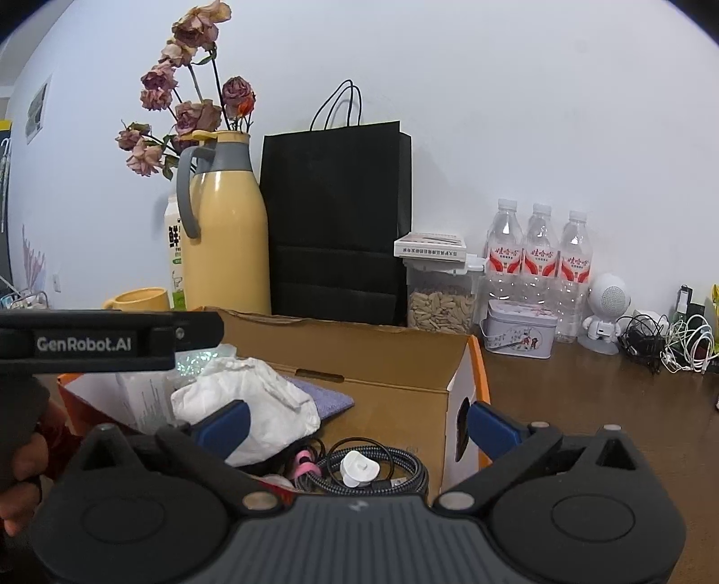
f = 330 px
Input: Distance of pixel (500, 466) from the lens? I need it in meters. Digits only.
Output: 0.067
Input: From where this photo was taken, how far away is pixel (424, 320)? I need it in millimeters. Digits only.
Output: 488
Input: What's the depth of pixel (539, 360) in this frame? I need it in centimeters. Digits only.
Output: 43.0
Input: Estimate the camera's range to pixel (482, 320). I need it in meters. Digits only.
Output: 0.501
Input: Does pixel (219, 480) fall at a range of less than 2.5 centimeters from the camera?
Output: No.
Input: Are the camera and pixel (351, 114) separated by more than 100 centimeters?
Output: No.
